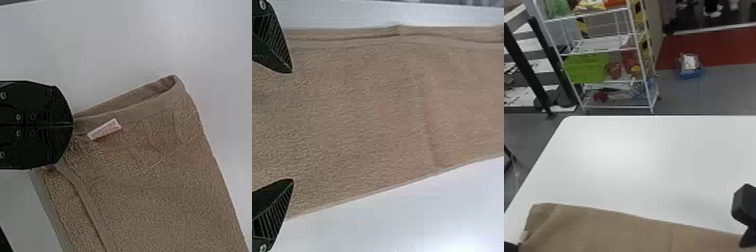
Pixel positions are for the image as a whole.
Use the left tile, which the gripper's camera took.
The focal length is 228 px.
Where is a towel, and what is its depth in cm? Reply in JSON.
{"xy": [151, 177], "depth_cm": 23.2}
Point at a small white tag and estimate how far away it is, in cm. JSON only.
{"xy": [104, 129], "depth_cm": 20.0}
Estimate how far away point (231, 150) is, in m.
0.280
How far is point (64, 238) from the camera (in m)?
0.197
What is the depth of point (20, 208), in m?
0.186
